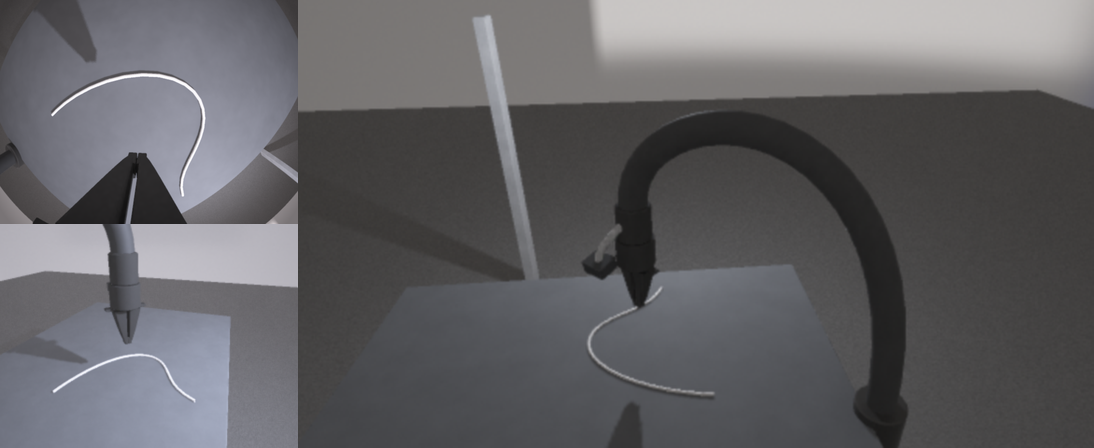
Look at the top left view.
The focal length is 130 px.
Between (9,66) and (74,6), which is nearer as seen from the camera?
(74,6)

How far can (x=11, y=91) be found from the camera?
0.21 m

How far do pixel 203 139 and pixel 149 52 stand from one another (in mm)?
187

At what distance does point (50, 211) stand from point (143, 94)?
8.461 ft

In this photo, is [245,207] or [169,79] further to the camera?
[245,207]

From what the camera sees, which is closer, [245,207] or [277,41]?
[277,41]

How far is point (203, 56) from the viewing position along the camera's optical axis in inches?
7.93

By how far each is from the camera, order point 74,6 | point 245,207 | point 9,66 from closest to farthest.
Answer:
point 74,6 < point 9,66 < point 245,207

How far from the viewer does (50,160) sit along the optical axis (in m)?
0.25

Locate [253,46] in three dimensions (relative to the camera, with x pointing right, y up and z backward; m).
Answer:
(0.229, 0.142, -0.191)

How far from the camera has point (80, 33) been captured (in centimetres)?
19.3

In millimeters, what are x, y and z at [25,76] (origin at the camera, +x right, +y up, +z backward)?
(-306, 89, -208)

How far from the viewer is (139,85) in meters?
0.21

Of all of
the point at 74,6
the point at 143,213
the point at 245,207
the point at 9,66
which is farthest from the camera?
the point at 245,207

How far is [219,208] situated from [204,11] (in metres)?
1.85

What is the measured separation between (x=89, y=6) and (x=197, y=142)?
34.5cm

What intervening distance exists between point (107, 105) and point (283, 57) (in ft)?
1.50

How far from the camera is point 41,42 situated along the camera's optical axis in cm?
19.3

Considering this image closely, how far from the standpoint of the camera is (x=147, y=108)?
0.725 ft

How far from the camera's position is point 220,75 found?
8.17 inches

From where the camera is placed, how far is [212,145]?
23.5cm

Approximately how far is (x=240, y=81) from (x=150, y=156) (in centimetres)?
23.4

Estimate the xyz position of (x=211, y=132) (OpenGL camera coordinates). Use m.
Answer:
(0.121, -0.039, -0.229)
